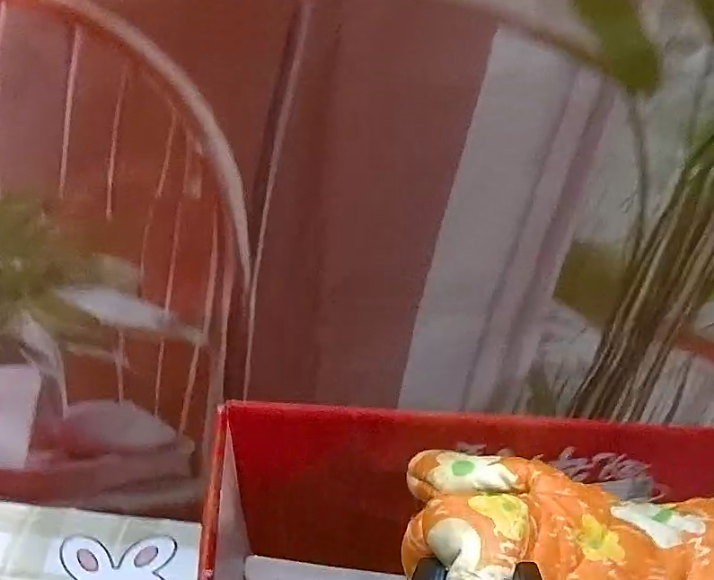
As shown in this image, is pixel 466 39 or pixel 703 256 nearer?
pixel 466 39

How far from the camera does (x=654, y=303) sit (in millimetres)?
460

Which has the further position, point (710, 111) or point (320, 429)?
point (710, 111)

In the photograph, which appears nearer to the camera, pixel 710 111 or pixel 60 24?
pixel 60 24

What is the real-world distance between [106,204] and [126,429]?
0.167 meters

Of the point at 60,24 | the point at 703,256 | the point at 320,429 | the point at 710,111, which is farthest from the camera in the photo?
the point at 703,256

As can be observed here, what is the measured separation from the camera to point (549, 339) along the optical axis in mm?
476

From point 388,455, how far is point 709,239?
0.935 feet

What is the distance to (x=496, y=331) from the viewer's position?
0.468 meters

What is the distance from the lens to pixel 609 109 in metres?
0.387

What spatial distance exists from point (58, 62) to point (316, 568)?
31.5 centimetres

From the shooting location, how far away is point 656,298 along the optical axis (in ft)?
1.501

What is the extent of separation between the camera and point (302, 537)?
327mm

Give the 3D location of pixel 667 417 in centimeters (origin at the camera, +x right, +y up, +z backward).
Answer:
(25.4, -10.0, -50.4)

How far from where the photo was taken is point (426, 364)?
47.6cm

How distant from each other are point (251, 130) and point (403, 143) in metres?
0.088

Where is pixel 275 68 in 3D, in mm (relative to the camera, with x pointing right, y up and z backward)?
(-48, 124, -361)

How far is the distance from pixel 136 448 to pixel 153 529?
0.088 meters

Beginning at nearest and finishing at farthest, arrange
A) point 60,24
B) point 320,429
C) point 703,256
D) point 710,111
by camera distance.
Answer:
1. point 320,429
2. point 60,24
3. point 710,111
4. point 703,256

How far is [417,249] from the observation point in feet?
1.399

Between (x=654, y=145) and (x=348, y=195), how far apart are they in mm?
197

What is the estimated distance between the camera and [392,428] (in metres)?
0.309

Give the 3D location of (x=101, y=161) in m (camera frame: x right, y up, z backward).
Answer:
(-0.153, 0.081, -0.378)
